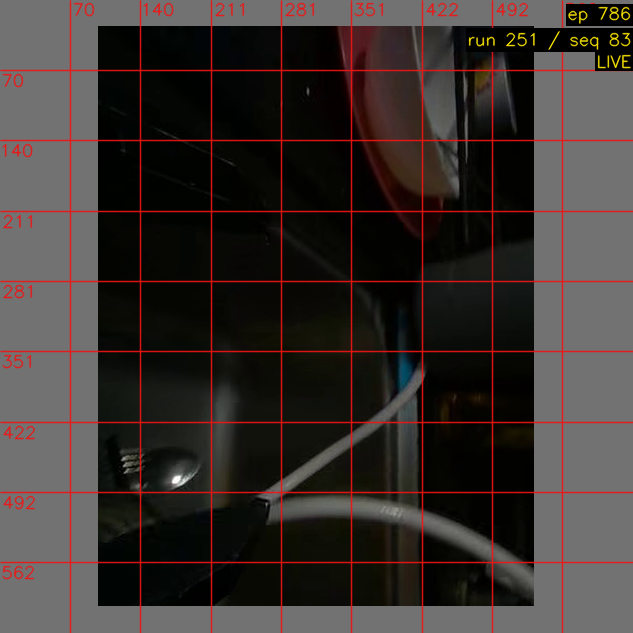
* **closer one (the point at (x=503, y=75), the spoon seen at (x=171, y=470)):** The spoon seen at (x=171, y=470).
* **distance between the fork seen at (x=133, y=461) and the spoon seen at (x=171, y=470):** 3.4 cm.
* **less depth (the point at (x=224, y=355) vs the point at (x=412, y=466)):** The point at (x=412, y=466).
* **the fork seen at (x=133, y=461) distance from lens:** 37.8 cm.
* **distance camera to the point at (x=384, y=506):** 24.4 cm.
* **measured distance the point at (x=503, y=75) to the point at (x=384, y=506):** 45.7 cm.
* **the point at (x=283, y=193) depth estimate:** 24.4 cm.
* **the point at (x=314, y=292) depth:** 35.3 cm.
